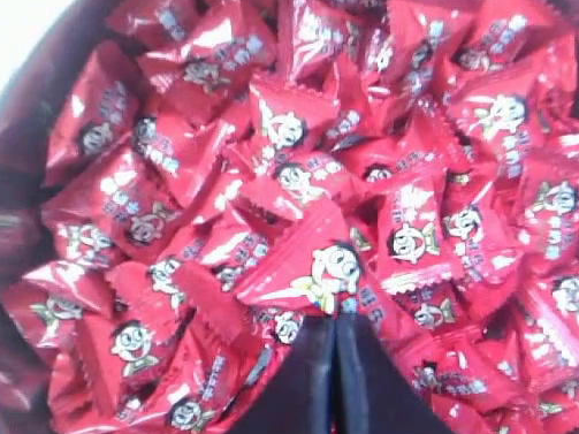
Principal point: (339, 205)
(1) Express the location of the red candy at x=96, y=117 relative to the camera as a 3D vector in centimeters, with the axes being x right, y down, z forward.
Solution: (-7.3, -2.6, 17.2)
